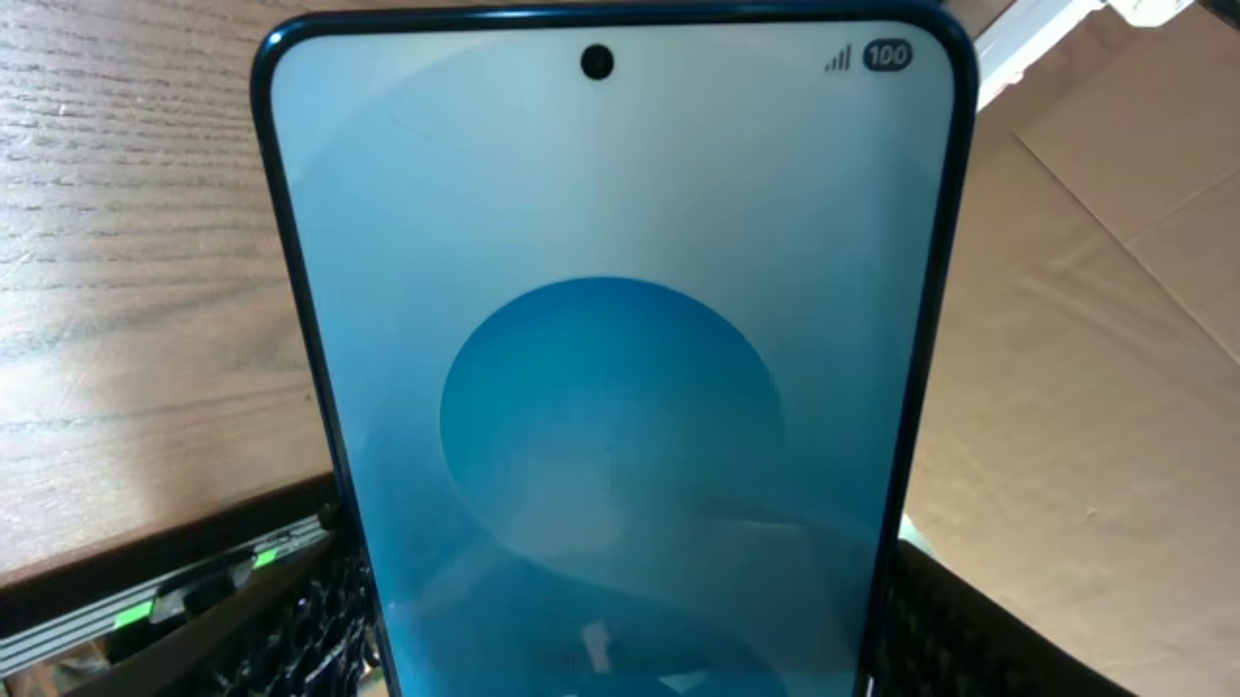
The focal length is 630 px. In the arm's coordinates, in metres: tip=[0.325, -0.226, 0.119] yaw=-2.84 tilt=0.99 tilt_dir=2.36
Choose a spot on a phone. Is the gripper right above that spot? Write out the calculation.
Phone: pixel (617, 196)
Going straight down, the gripper lands at: (618, 572)
Offset right in the picture ~ 0.024 m
Offset up in the picture ~ 0.041 m
Picture right, in the arm's axes = (cos(yaw), sin(yaw)) = (cos(-2.84), sin(-2.84)) = (-0.955, -0.297)
Picture up, in the arm's axes = (-sin(yaw), cos(yaw)) = (0.297, -0.955)
Move = offset right * picture right + offset up * picture up = 0.024 * (-0.955, -0.297) + 0.041 * (0.297, -0.955) = (-0.011, -0.046) m
New position = tip + move = (0.325, -0.226) + (-0.011, -0.046) = (0.314, -0.272) m
Distance to move = sqrt((-0.011)**2 + (-0.046)**2) = 0.047 m
Lined up (within 0.02 m)? 0.047 >= 0.02, so no
